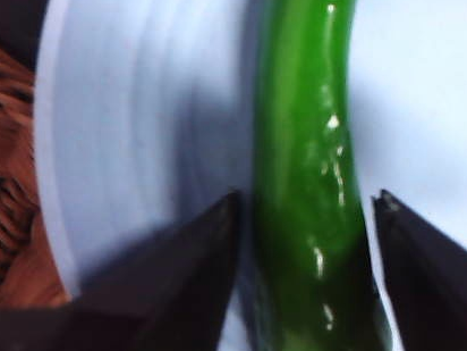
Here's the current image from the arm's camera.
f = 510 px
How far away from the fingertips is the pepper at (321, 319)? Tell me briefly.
The pepper at (321, 319) is located 1 in from the end effector's fingertips.
